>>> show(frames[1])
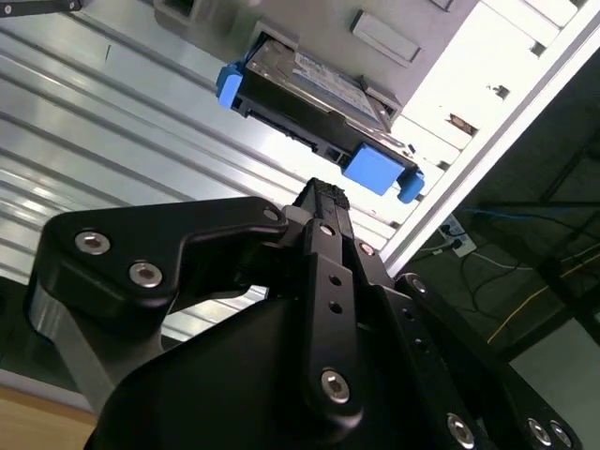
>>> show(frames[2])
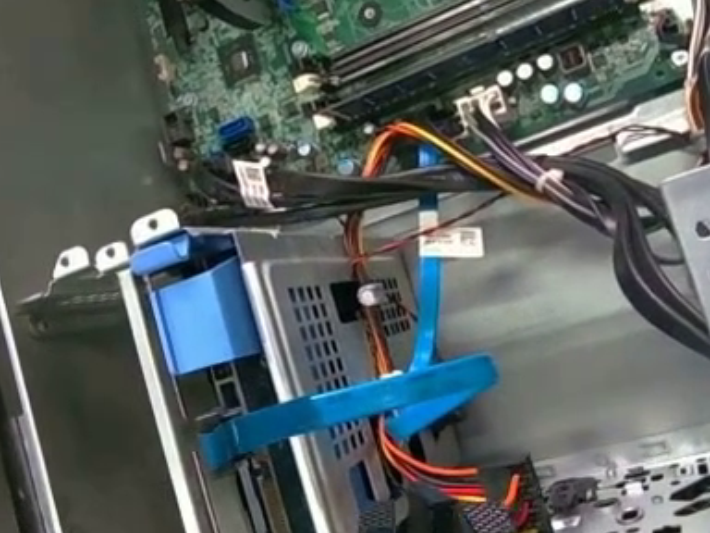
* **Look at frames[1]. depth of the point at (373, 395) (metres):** 0.077
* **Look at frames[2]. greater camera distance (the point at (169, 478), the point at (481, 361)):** point at (169, 478)
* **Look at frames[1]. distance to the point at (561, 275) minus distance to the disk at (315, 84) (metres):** 1.136
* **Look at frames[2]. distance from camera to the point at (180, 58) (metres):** 0.386
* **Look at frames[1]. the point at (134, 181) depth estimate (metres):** 0.379
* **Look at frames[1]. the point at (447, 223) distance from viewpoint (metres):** 1.326
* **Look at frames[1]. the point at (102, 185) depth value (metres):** 0.382
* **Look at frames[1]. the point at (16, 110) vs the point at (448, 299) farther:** point at (448, 299)
